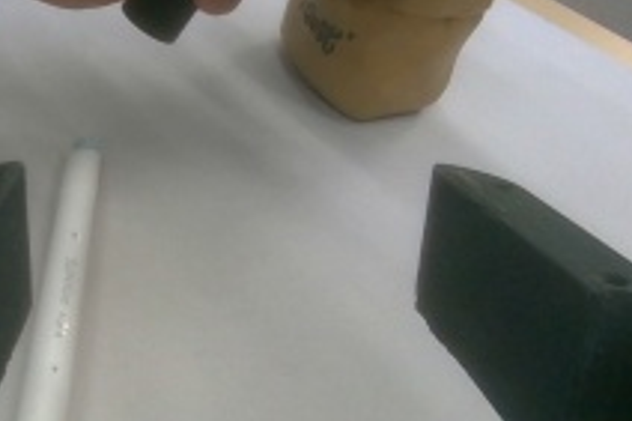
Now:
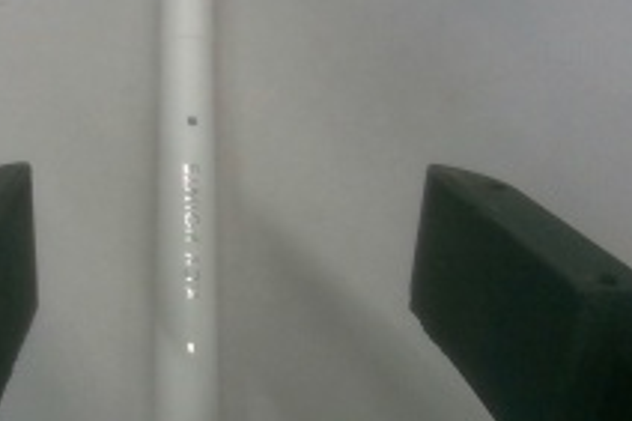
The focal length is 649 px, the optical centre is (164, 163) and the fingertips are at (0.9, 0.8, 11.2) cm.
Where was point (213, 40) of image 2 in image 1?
[96, 195]
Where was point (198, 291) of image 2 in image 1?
[64, 333]
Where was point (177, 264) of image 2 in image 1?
[51, 316]
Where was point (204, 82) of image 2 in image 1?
[86, 214]
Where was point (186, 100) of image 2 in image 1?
[72, 222]
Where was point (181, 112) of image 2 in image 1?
[67, 229]
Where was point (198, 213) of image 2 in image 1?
[70, 289]
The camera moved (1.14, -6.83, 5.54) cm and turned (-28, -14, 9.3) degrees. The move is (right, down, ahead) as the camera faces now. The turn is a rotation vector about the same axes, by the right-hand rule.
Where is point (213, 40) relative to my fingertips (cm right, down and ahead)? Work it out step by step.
Match in image 1: (96, 195)
Lens distortion: small
Corrected for the turn = (96, 195) rotated by (28, 14, -9.3) degrees = (238, -145)
Disparity in y = -145 - 40 = -185 px
Pixels from centre = -145 - 163 = -308 px
Depth = (focal length × move down - pixels from centre × move ahead) / disparity = (649 × (-6.83) - (-308) × 5.54) / (-185) = (-4432.67 - (-1706.32)) / (-185) = -2726.35 / (-185) = 14.7 cm
Right of the camera = (x - centre x) × depth / focal length = (213 - 164) × 14.7 / 649 = 1.1 cm
Down from the camera = (y - centre y) × depth / focal length = (40 - 163) × 14.7 / 649 = -2.8 cm
From the fingertips = (right, down, depth) - fingertips = (1.1, -2.8, 14.7) - (0.9, 0.8, 11.2) = (0.2, -3.6, 3.5) cm
Between the fingers? no
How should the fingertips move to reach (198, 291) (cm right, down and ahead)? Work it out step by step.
Match in image 1: (64, 333)
Lens distortion: small
Corrected for the turn = (64, 333) rotated by (28, 14, -9.3) degrees = (228, 10)
Disparity in y = 10 - 291 = -281 px
Pixels from centre = 10 - 163 = -153 px
Depth = (focal length × move down - pixels from centre × move ahead) / disparity = (649 × (-6.83) - (-153) × 5.54) / (-281) = (-4432.67 - (-847.62)) / (-281) = -3585.05 / (-281) = 12.8 cm
Right of the camera = (x - centre x) × depth / focal length = (198 - 164) × 12.8 / 649 = 0.7 cm
Down from the camera = (y - centre y) × depth / focal length = (291 - 163) × 12.8 / 649 = 2.5 cm
From the fingertips = (right, down, depth) - fingertips = (0.7, 2.5, 12.8) - (0.9, 0.8, 11.2) = (-0.2, 1.7, 1.6) cm
Between the fingers? no
